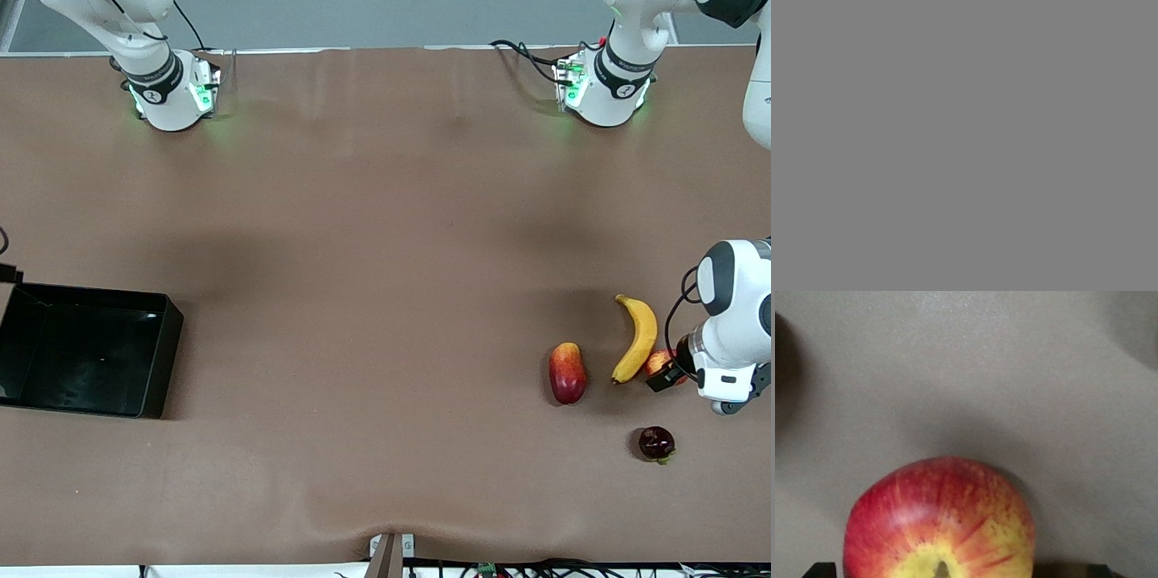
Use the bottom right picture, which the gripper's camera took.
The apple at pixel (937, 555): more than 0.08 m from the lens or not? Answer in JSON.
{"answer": true}
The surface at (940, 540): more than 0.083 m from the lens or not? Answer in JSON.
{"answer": true}
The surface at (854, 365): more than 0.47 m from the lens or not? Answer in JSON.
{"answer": false}
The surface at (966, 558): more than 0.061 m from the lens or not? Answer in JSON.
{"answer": true}
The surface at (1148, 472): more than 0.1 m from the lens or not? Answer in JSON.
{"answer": true}
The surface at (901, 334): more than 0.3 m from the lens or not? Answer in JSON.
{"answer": false}
